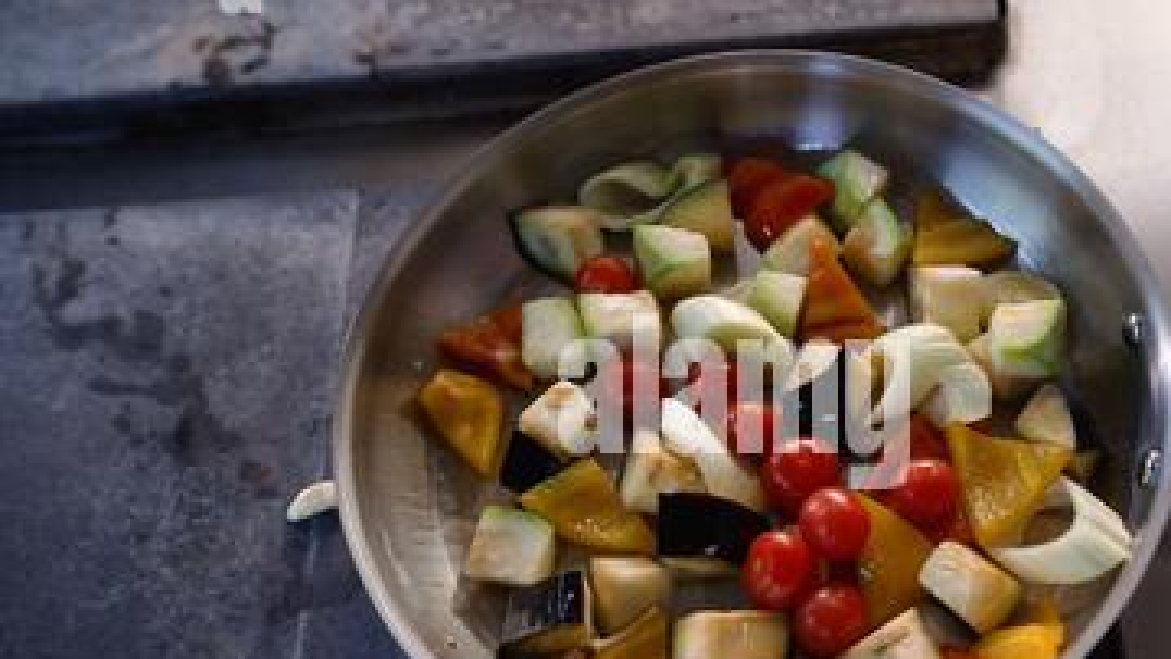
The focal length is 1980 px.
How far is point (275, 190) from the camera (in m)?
0.837
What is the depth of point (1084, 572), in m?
0.676
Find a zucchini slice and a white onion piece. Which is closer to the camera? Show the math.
Zucchini slice: at (559, 236), depth: about 77.0 cm
White onion piece: at (1074, 543), depth: about 67.4 cm
Compare the depths: 67.4 < 77.0
Answer: white onion piece
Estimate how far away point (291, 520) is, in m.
0.744
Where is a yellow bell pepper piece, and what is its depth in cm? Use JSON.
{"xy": [588, 510], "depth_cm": 70.7}
